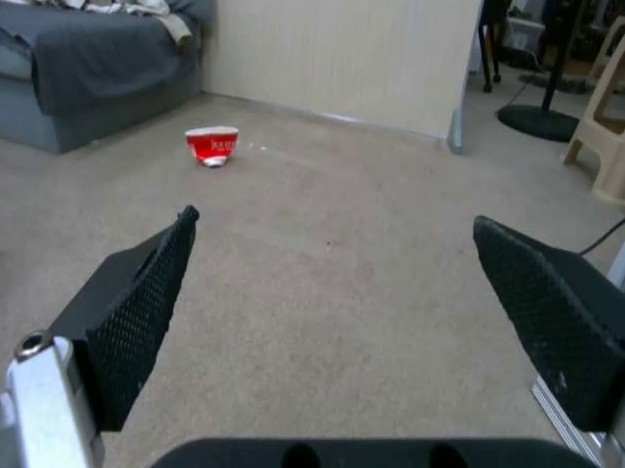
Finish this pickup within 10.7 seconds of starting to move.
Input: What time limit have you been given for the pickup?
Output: You have 10.7 seconds from when you start to move.
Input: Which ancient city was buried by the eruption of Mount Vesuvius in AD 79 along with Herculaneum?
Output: Pompeii was buried along with Herculaneum in that eruption.
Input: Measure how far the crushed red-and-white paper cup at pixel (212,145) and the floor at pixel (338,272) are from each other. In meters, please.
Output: 0.540 metres
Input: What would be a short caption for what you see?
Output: Gripper open above a carpeted room
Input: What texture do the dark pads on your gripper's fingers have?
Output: The dark pads have a fine, mesh-like grid of small bumps or dimples.
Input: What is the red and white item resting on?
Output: The carpeted floor
